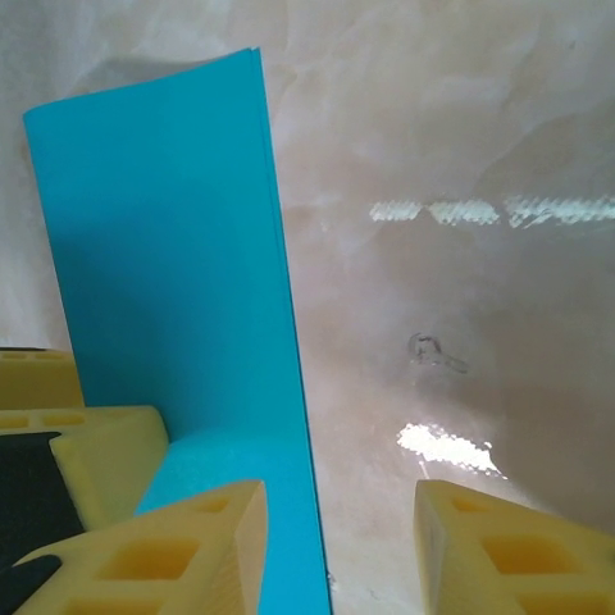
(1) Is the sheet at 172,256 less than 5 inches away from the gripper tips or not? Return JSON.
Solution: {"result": true}
